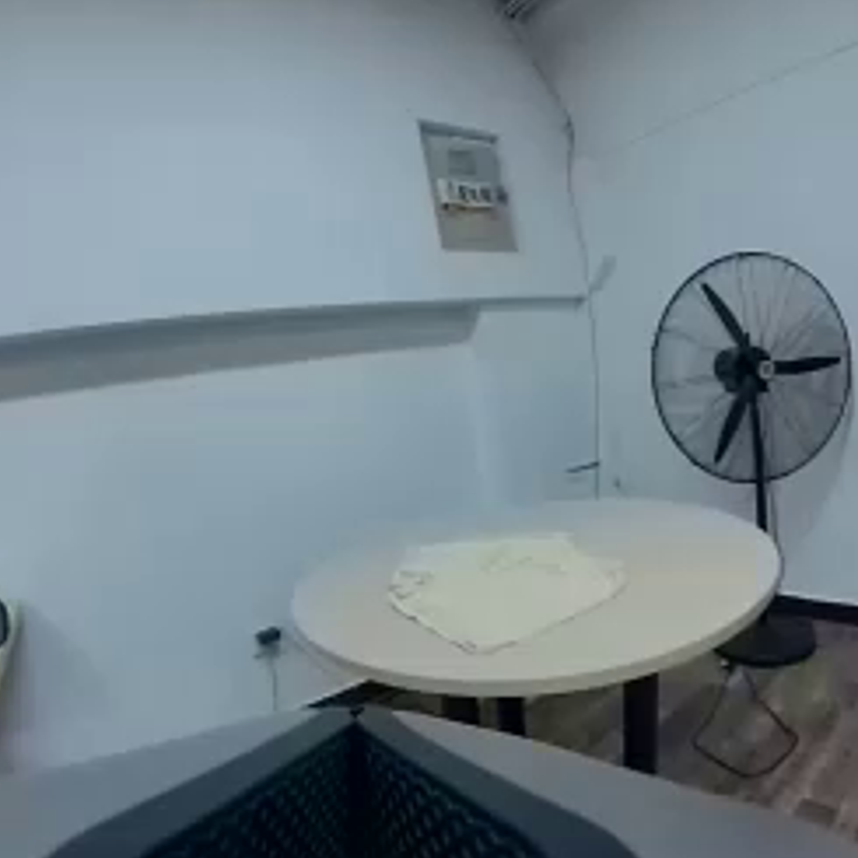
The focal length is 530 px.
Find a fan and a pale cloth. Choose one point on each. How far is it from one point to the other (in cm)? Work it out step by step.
Fan: at (751, 344), depth ≈ 153.3 cm
Pale cloth: at (485, 593), depth ≈ 91.6 cm
Difference in the image plane ≈ 122.6 cm
Depth difference = 153.3 − 91.6 = 61.7 cm
Total distance = √(difference in the image plane² + depth difference²) = √(122.6² + 61.7²) = 137.3 cm
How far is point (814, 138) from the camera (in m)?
1.392
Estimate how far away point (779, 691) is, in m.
1.396
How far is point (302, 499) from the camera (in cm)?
181.7
